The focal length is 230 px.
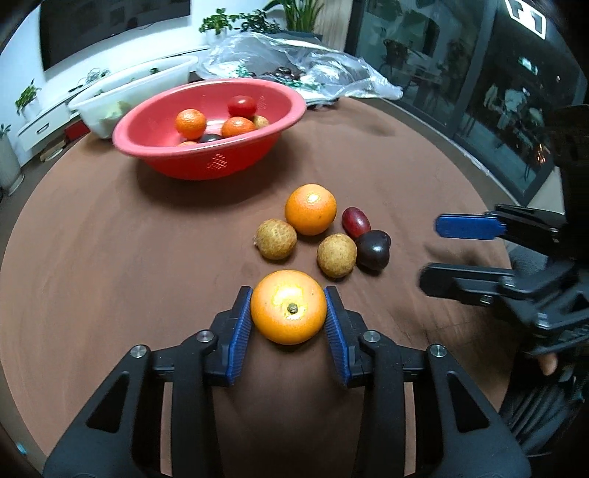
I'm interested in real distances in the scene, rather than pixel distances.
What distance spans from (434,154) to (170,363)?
0.400 metres

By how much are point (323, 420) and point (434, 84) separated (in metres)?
2.509

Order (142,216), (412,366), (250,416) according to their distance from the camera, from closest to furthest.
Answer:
(412,366)
(250,416)
(142,216)

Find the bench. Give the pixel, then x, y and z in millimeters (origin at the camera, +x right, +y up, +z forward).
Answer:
[110, 257], at (-139, -17, 139)

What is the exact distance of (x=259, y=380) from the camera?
10.6 cm

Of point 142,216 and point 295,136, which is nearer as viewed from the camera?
point 142,216

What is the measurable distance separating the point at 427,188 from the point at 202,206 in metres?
0.244

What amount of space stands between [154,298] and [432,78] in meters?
2.547

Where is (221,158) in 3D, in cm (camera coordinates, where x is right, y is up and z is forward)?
(-5.0, 5.9, 16.3)

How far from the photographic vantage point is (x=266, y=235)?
0.143 metres

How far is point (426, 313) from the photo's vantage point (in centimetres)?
13.6

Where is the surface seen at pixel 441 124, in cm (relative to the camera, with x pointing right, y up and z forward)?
(142.0, 103.0, 155.0)

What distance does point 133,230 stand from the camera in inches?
6.18

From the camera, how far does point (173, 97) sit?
0.222m

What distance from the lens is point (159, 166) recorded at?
0.536ft

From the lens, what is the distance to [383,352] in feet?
0.221

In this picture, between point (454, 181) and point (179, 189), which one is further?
point (454, 181)

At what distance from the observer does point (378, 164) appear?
0.242 meters

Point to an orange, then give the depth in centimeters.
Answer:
[289, 307], 9.4 centimeters
